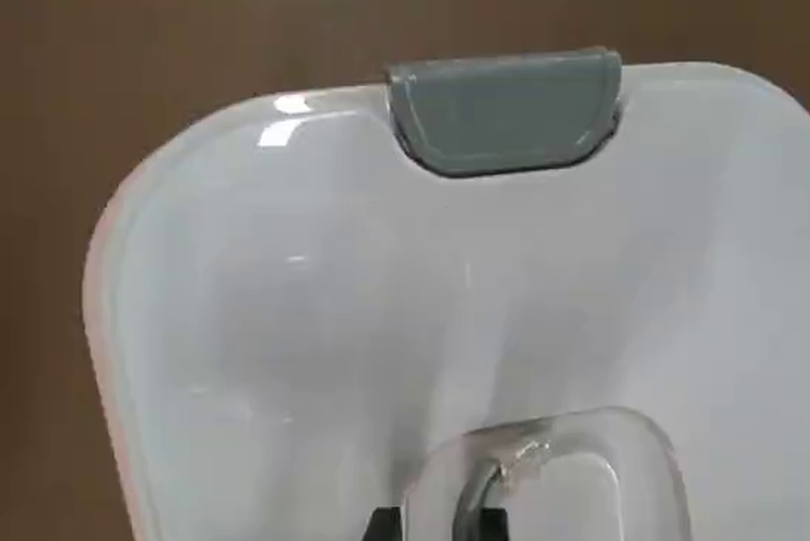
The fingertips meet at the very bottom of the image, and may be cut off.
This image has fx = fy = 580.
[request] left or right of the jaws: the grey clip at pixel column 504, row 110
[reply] Right.
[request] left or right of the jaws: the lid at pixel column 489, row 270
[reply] Right.
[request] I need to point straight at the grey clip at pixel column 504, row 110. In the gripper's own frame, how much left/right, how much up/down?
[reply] Right by 1.6 cm and up by 11.4 cm.
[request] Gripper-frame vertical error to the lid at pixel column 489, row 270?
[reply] Up by 7.1 cm.
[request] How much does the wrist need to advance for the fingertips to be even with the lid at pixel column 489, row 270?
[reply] 1.5 cm.
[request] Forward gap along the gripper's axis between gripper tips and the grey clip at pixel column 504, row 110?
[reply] 1.4 cm.
